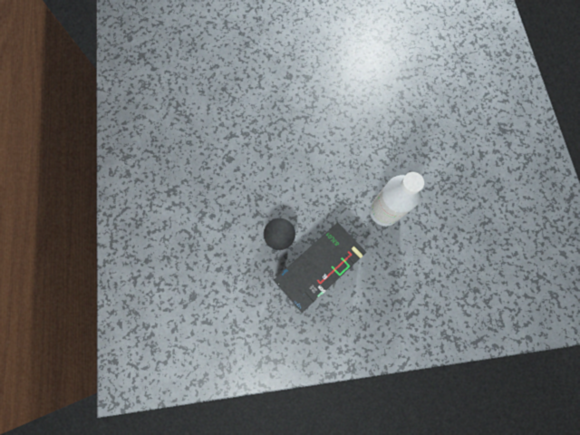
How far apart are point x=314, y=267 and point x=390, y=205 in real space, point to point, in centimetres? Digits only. 15.6
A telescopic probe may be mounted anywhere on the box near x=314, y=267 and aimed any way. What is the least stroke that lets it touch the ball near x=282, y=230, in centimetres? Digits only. 2.7
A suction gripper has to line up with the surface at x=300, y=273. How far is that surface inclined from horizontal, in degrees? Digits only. 0
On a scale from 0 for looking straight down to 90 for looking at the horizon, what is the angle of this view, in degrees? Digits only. 15
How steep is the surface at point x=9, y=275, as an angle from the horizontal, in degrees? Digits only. 90
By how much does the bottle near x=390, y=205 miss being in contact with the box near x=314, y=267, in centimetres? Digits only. 6.8
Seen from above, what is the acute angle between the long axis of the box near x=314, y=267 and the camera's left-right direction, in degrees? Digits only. 42
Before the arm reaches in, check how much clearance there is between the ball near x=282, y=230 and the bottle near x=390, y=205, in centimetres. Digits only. 14.6
